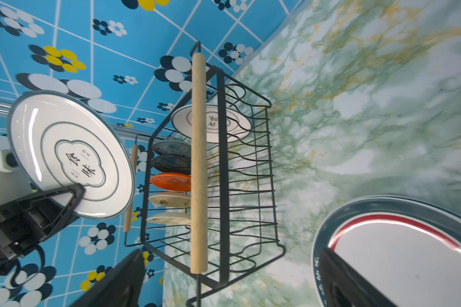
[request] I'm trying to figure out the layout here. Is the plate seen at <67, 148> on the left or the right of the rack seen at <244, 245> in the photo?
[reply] Left.
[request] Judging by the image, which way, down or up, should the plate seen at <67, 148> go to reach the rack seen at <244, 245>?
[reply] Down.
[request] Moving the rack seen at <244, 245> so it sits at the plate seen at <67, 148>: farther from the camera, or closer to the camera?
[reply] Closer.
